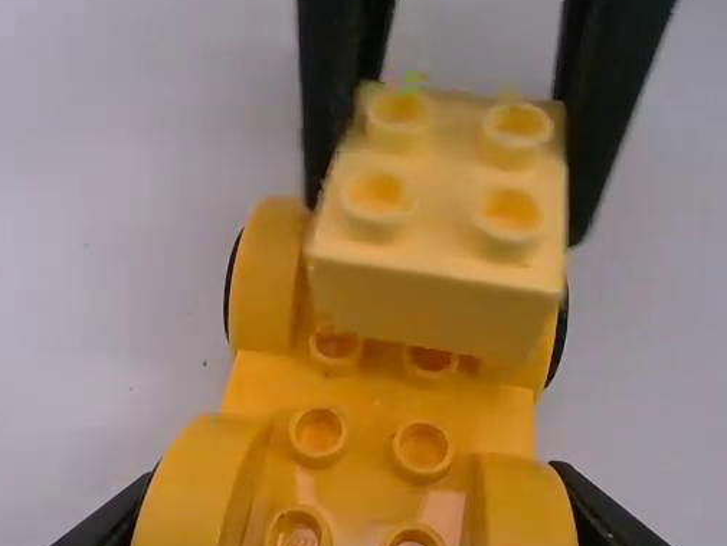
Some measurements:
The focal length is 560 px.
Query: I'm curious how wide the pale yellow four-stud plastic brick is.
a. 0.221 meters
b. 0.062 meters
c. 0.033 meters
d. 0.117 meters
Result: c
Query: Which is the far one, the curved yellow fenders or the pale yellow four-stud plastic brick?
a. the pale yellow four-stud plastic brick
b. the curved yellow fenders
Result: b
